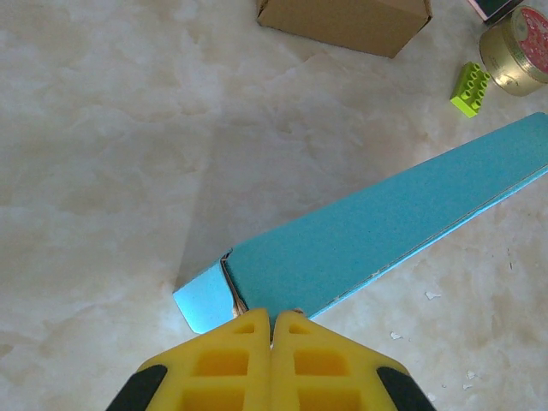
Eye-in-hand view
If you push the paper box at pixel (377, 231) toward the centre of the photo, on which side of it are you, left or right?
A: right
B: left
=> A
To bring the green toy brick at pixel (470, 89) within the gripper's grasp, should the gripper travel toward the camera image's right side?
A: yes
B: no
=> A
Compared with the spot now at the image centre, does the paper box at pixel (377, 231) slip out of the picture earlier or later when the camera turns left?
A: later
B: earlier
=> B
